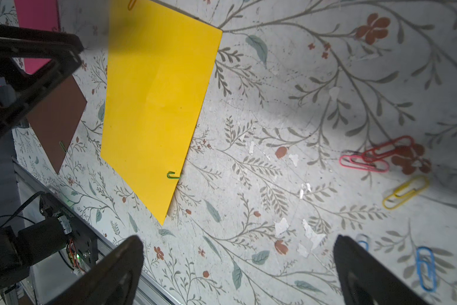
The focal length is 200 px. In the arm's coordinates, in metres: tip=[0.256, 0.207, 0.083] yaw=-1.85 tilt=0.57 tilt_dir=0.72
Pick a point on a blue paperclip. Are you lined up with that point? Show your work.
Blue paperclip: pixel (430, 264)
Where the gripper would land: (287, 187)
Gap right in the picture ≈ 0.090 m
Gap up in the picture ≈ -0.028 m
Picture right, in the arm's axes = (cos(yaw), sin(yaw)) = (cos(-1.85), sin(-1.85)) = (-0.276, -0.961)
Picture up, in the arm's axes = (-sin(yaw), cos(yaw)) = (0.961, -0.276)
Move = gap right · picture right + gap up · picture up = 0.090 · (-0.276, -0.961) + (-0.028) · (0.961, -0.276) = (-0.052, -0.079) m
Target = tip + move = (0.256, 0.207) + (-0.052, -0.079) = (0.204, 0.128) m
Length of the move = √((-0.052)² + (-0.079)²) = 0.095 m
Lined up (within 0.02 m)? 0.095 ≥ 0.02, so no
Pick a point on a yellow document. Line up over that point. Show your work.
Yellow document: pixel (162, 45)
Where the gripper would land: (287, 187)
Gap right in the picture ≈ -0.129 m
Gap up in the picture ≈ 0.114 m
Picture right, in the arm's axes = (cos(yaw), sin(yaw)) = (cos(-1.85), sin(-1.85)) = (-0.276, -0.961)
Picture up, in the arm's axes = (-sin(yaw), cos(yaw)) = (0.961, -0.276)
Move = gap right · picture right + gap up · picture up = -0.129 · (-0.276, -0.961) + 0.114 · (0.961, -0.276) = (0.145, 0.093) m
Target = tip + move = (0.256, 0.207) + (0.145, 0.093) = (0.401, 0.300) m
Length of the move = √(0.145² + 0.093²) = 0.172 m
Already lined up (within 0.02 m)? 0.172 ≥ 0.02, so no
